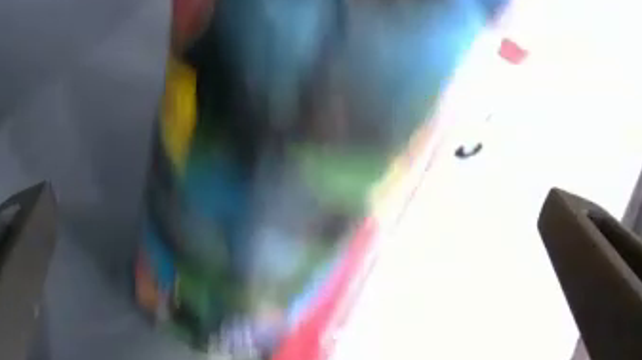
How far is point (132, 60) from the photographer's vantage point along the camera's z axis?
0.919 ft

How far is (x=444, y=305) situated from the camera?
134.5 centimetres

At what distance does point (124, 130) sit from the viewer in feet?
0.852

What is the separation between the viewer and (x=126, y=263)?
0.752 ft

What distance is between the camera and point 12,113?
250mm

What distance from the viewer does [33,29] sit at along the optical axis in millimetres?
275

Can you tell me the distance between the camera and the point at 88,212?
0.774 ft

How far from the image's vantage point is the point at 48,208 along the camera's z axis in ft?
0.387

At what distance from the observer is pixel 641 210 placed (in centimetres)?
51.6
